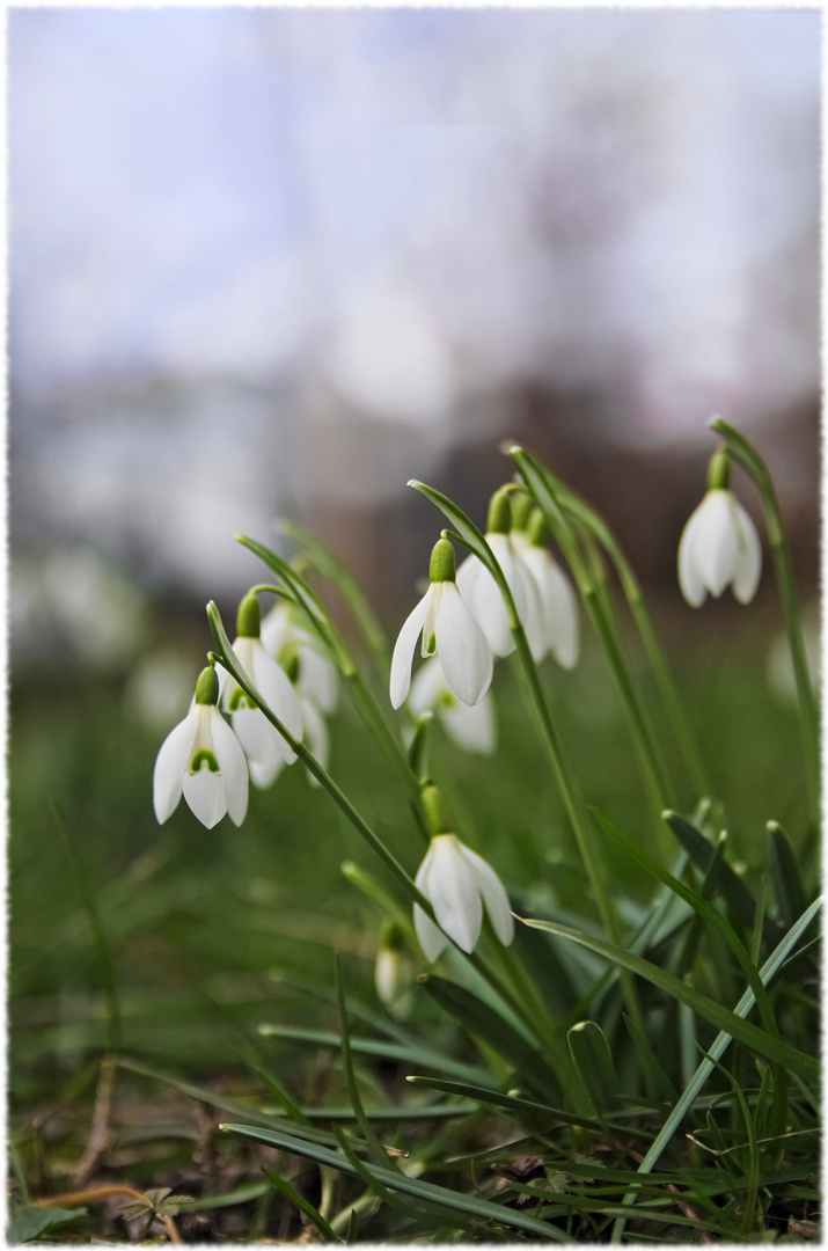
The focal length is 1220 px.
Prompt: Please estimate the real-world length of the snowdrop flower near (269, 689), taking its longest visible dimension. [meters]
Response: About 0.030 metres.

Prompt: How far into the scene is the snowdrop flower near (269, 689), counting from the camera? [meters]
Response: About 0.186 metres.

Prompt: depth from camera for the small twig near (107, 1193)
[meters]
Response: About 0.212 metres.

